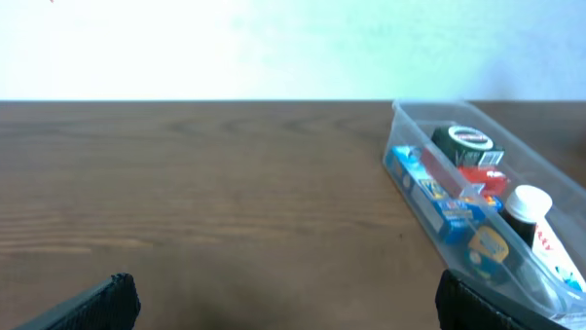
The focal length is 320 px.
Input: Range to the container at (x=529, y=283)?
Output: 25.5 cm
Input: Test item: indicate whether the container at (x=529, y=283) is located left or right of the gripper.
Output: right
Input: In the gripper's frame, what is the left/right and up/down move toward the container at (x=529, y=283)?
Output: 20.4 cm to the right; 11.9 cm down
